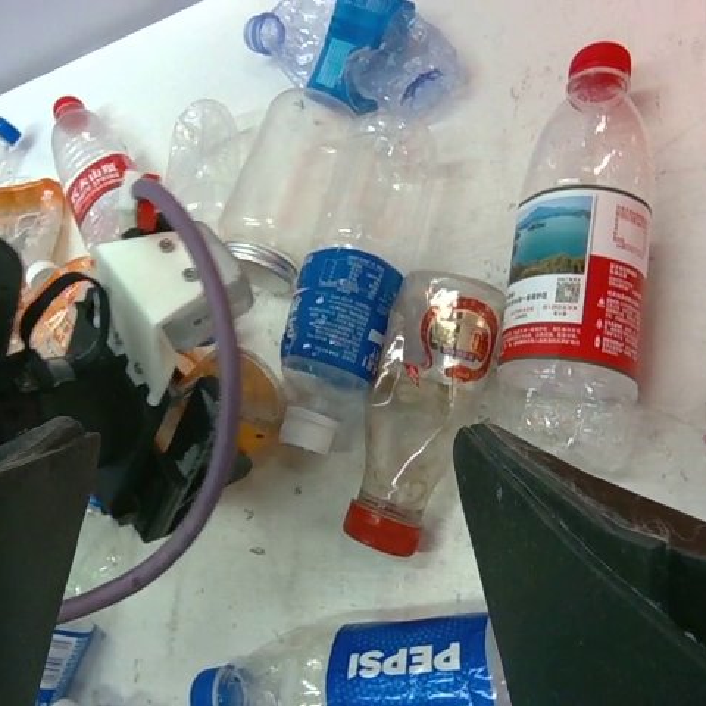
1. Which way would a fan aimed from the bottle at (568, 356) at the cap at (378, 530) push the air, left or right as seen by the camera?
left
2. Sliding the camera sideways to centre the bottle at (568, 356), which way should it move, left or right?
right
